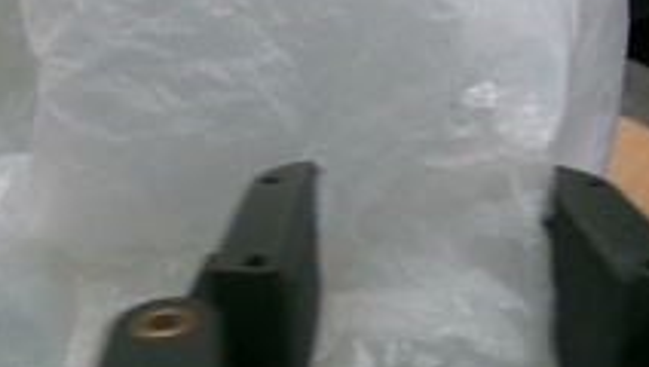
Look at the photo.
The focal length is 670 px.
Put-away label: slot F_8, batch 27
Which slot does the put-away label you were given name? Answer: The label names slot F_8.
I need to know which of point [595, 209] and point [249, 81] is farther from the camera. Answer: That's point [249, 81].
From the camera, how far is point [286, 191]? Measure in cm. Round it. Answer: Its depth is about 10 cm.
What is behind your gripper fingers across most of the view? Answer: Wrinkled, translucent whitish plastic
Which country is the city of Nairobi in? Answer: Nairobi is in Kenya.
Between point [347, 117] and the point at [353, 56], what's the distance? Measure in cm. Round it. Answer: Approximately 1 cm.
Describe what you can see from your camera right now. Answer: Two dark gripper fingers reach into the view from the bottom, one left of centre and one at the right. Behind them, wrinkled, translucent whitish plastic fills most of the view. A bit of brown, wood-like surface shows at the right edge.
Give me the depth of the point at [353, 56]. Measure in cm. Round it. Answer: It's roughly 11 cm from the lens.
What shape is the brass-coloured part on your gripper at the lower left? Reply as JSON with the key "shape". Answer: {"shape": "ring"}
